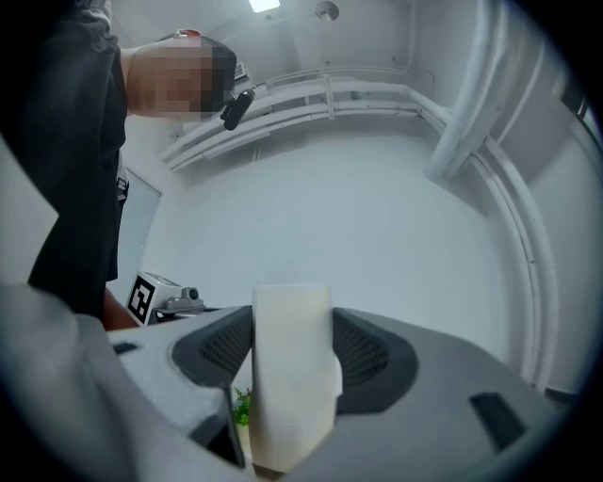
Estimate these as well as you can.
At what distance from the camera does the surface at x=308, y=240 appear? Roughly 95.4 cm
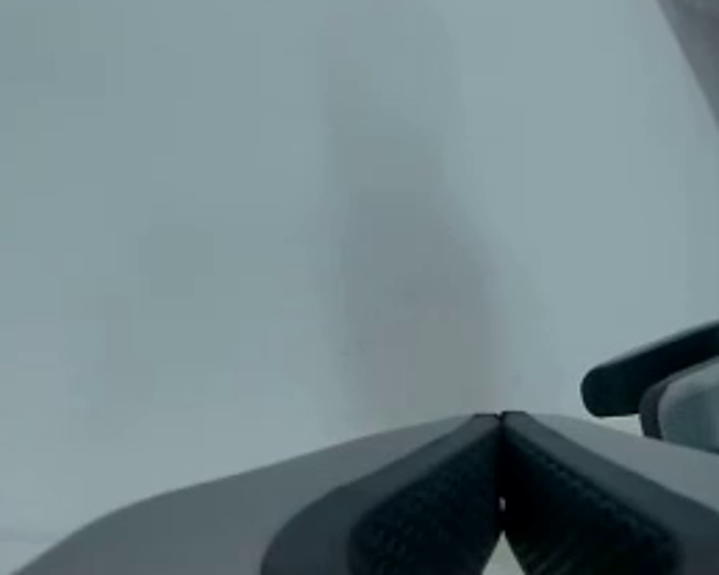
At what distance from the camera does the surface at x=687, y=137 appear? Roughly 81.5 cm
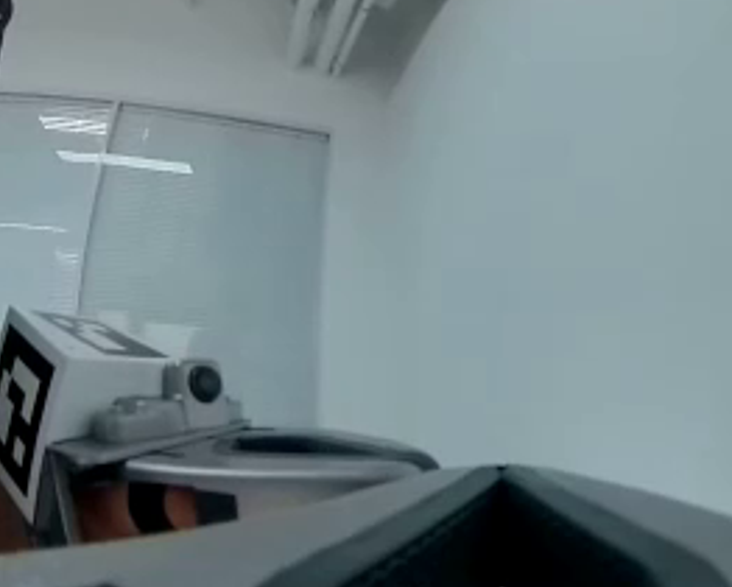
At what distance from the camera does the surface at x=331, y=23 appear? Roughly 177.1 cm
